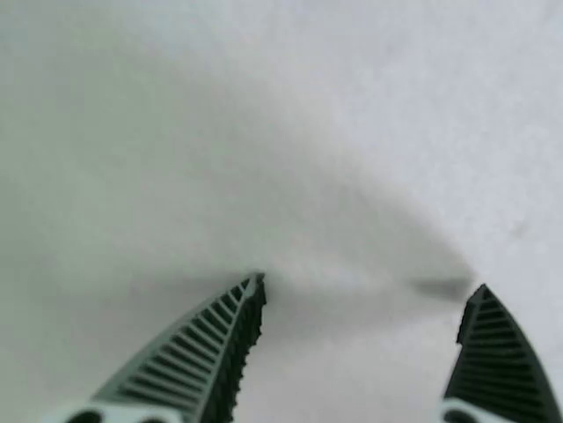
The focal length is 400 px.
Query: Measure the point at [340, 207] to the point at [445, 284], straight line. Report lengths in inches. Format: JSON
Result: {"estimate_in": 1.6}
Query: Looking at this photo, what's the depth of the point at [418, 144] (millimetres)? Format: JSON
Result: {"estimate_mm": 104}
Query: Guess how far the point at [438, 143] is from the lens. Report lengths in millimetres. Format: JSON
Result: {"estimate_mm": 103}
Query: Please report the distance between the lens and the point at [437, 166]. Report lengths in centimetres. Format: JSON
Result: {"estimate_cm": 10.6}
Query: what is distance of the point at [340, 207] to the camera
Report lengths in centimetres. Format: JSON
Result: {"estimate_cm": 11.1}
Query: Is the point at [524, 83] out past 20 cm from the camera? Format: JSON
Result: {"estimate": false}
